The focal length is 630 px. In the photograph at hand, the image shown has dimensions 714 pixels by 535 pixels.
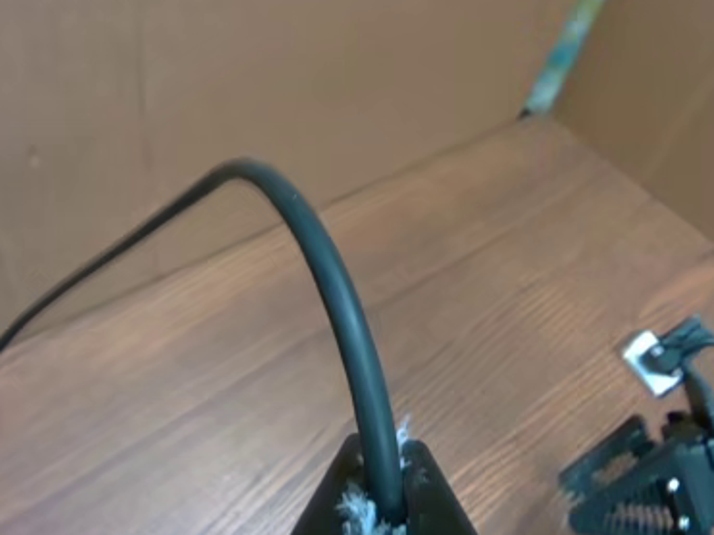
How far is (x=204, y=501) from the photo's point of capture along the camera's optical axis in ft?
1.947

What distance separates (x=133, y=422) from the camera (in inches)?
24.79

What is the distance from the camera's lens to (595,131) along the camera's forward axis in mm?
1066

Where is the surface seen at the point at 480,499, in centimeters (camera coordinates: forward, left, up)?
(63.9, -12.7, -23.6)

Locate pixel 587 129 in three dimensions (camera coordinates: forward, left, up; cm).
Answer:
(107.8, -41.0, 24.4)

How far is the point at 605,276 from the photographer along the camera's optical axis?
0.881 meters

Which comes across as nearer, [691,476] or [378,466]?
[378,466]

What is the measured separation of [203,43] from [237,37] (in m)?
0.035

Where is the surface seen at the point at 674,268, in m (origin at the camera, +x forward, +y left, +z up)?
(0.917, -0.481, -0.002)

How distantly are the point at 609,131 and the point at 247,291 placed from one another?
0.688 m

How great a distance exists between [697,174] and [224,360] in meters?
0.773

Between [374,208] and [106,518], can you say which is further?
[374,208]

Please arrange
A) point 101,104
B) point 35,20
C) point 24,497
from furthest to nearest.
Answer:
1. point 24,497
2. point 101,104
3. point 35,20

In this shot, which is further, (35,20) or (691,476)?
(35,20)

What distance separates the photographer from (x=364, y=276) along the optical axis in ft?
2.624

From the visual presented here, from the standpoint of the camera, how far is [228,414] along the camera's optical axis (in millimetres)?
652

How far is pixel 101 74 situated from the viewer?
51.0 centimetres

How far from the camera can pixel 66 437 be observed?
60.9 centimetres

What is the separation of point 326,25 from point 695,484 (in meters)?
0.518

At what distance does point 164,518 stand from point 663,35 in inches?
36.35

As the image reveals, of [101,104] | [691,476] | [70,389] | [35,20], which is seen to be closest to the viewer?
[691,476]

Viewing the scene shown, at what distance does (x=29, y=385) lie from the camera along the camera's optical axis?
2.082 ft

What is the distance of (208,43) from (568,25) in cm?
66.2
